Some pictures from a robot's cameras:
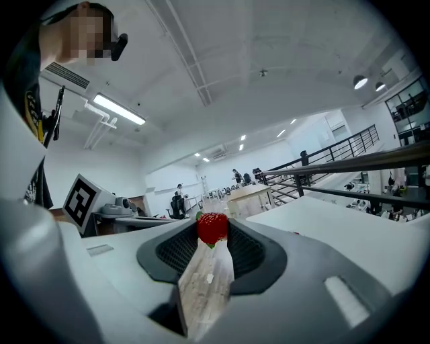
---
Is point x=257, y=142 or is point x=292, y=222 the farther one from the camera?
point x=257, y=142
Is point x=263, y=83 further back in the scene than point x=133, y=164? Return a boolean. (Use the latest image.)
False
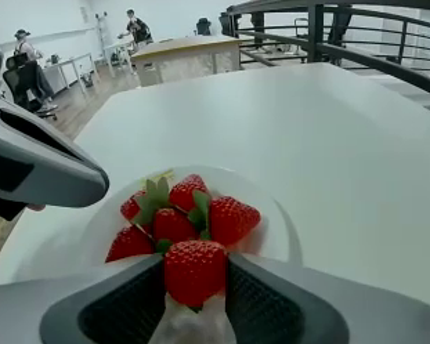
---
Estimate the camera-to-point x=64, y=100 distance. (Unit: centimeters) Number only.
359
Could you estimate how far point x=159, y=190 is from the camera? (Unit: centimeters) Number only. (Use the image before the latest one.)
372
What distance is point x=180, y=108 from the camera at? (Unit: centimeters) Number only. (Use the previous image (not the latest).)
261
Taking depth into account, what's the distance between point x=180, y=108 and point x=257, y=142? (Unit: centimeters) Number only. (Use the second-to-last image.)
466
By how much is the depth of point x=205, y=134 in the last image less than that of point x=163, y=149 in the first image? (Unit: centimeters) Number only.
281
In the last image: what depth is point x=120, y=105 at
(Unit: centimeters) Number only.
42
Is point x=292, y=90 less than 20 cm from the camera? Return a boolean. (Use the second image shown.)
False
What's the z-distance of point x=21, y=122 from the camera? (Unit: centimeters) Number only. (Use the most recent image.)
11
